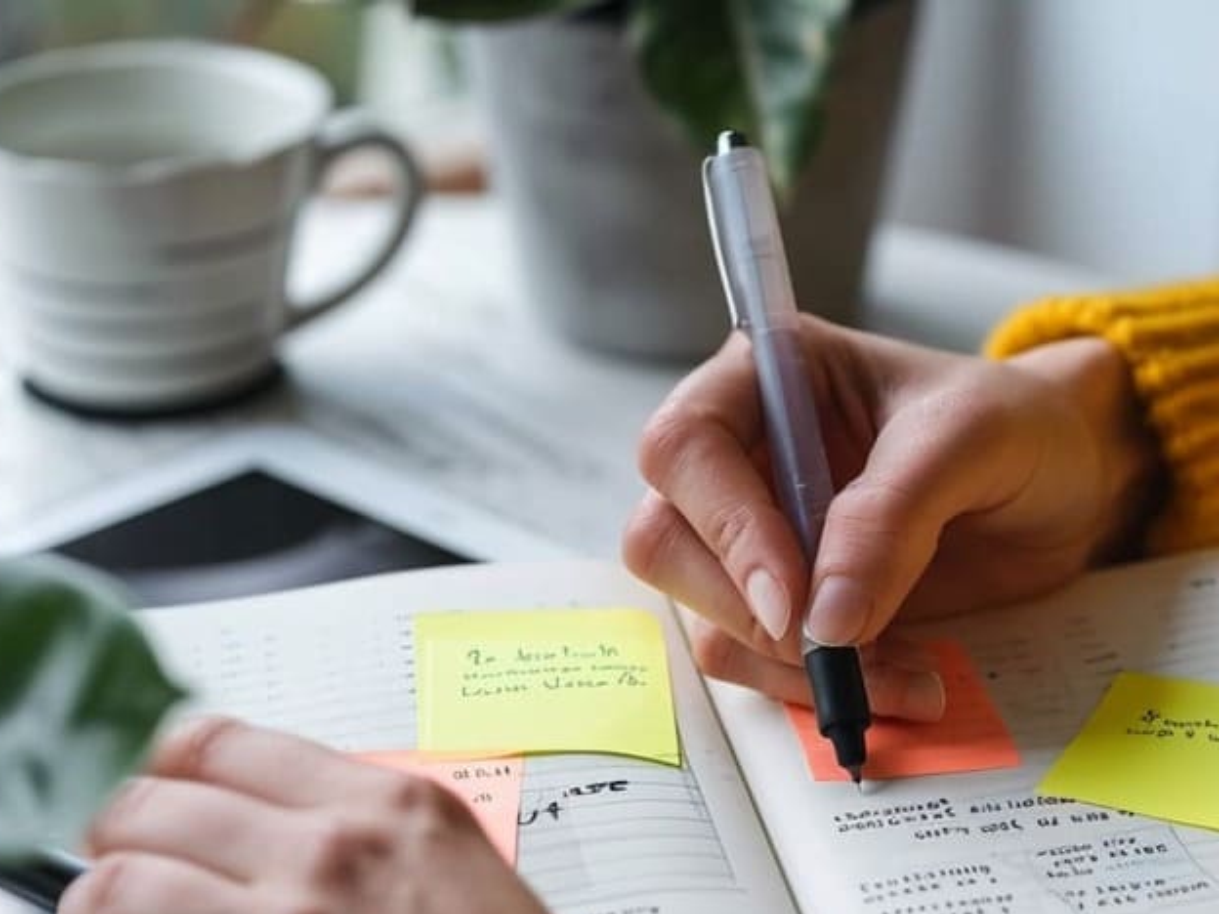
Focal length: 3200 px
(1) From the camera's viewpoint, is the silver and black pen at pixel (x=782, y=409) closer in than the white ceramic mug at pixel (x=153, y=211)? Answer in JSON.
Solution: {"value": true}
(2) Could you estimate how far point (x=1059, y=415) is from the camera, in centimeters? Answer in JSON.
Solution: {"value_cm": 70}
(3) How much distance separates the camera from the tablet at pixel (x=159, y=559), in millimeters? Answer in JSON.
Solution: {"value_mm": 736}
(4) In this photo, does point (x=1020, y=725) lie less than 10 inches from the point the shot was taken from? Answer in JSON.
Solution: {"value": false}
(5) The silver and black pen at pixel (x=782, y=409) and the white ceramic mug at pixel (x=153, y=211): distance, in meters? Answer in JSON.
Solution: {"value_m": 0.20}
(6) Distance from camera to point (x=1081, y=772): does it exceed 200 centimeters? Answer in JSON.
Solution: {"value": false}
